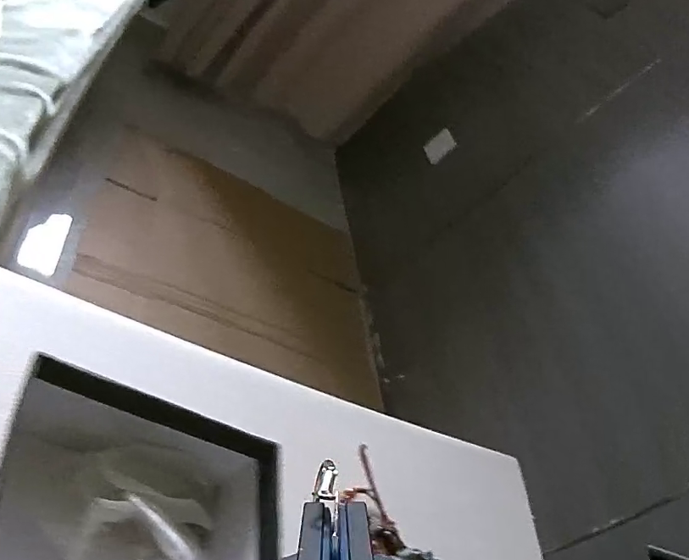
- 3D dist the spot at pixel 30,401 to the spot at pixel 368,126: 160.4 centimeters
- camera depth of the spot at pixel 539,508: 72.4 centimeters
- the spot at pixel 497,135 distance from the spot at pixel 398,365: 58.8 centimeters
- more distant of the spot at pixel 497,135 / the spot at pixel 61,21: the spot at pixel 497,135
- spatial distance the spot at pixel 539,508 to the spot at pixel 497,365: 27.8 centimeters
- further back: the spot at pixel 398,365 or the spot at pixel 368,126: the spot at pixel 368,126
